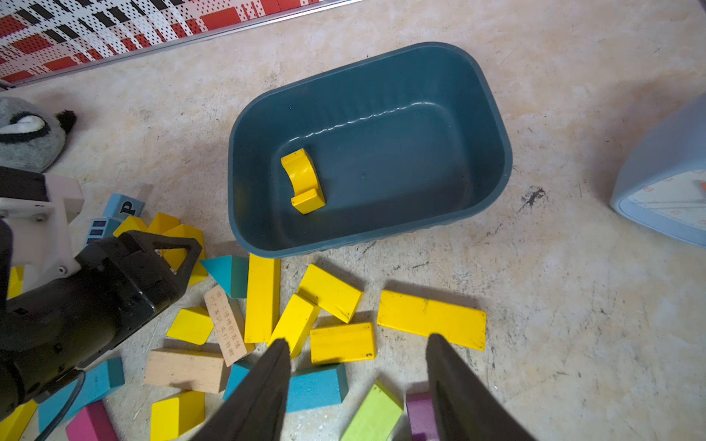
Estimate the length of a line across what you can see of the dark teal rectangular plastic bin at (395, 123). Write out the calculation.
True span ~ 24.6 cm
Edge pixels: (229, 195), (498, 113)
Span in pixels = sqrt((498 - 229)**2 + (195 - 113)**2) = 281 px
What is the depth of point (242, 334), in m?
0.249
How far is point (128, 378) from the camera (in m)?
0.272
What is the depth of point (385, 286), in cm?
24.7
